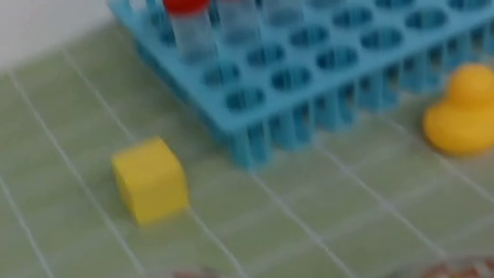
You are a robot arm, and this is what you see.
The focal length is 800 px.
Could you tell me the width of the yellow cube?
Maybe 0.045 m.
Estimate depth: the yellow cube.
Approximately 0.519 m.
